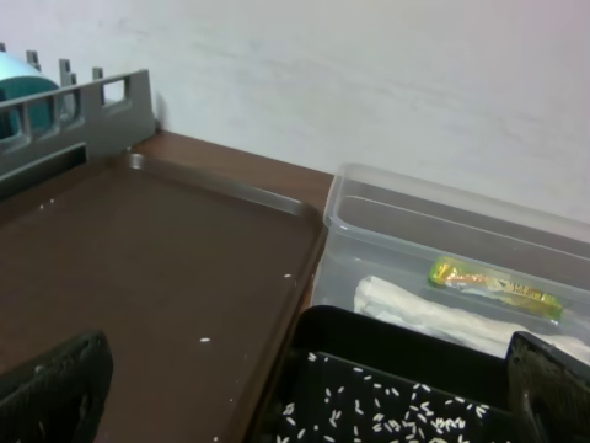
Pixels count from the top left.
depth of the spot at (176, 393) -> The camera is 10.3 inches from the spot at (176, 393).
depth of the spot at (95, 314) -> The camera is 12.0 inches from the spot at (95, 314).
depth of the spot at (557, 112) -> The camera is 19.9 inches from the spot at (557, 112).
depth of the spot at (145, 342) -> The camera is 11.5 inches from the spot at (145, 342).
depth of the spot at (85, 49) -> The camera is 24.4 inches from the spot at (85, 49).
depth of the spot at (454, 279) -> The camera is 14.4 inches from the spot at (454, 279).
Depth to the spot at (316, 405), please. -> Estimated at 10.8 inches.
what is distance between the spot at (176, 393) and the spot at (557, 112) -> Best guess: 21.5 inches.
